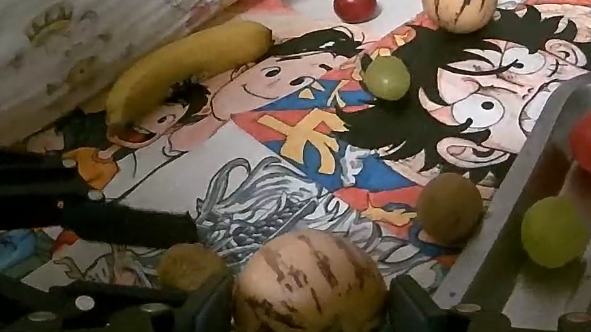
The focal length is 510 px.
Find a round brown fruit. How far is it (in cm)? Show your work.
Pixel: (450, 206)
Edges: (433, 241), (465, 178)
Size in the image = sqrt((465 - 433)**2 + (241 - 178)**2) = 71 px
Real size ~ 2.8 cm
Depth = focal length * real size / size in the image = 510 * 2.8 / 71 = 20.1 cm
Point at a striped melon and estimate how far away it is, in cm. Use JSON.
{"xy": [310, 288], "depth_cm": 14.3}
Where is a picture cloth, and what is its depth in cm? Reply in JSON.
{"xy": [304, 131], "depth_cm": 27.7}
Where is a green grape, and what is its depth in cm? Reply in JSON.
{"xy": [553, 232], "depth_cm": 16.9}
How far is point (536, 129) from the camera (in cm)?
22.4
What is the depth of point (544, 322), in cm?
16.1
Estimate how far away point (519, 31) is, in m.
0.314
